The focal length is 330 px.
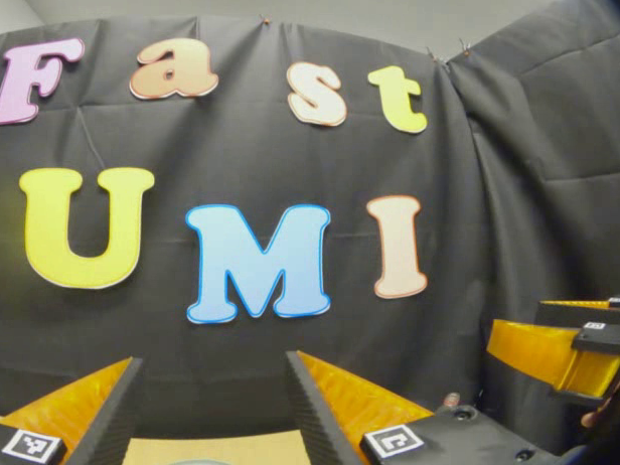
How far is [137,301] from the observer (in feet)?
2.24

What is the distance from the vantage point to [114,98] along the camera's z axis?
0.69 m

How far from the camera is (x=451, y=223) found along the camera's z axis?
1.01m

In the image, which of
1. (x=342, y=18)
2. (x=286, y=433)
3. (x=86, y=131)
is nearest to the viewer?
(x=86, y=131)

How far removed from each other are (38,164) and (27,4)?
7.279 ft

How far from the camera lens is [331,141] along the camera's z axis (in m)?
0.89

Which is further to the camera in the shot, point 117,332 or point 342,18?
point 342,18

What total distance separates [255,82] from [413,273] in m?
0.80

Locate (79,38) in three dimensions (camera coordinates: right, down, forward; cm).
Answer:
(-66.6, -71.6, 63.9)

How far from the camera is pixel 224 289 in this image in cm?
76.7

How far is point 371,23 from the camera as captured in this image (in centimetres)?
207.8

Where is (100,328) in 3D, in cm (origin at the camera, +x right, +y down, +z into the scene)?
(-49.7, 28.4, 63.6)

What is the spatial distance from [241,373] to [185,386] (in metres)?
0.15

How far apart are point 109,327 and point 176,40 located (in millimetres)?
964

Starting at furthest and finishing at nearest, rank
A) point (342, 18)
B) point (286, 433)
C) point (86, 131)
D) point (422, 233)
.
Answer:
point (342, 18) > point (422, 233) > point (286, 433) > point (86, 131)

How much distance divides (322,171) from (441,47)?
8.360 feet

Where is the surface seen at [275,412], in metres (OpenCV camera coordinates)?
(-0.056, 0.585, 0.794)

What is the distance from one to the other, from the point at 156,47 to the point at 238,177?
0.53 metres

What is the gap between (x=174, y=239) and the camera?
0.73 metres

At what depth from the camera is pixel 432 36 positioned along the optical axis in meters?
2.20

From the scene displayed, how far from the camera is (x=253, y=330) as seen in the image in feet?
2.58

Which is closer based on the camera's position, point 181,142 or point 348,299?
point 181,142

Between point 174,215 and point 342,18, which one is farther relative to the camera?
point 342,18
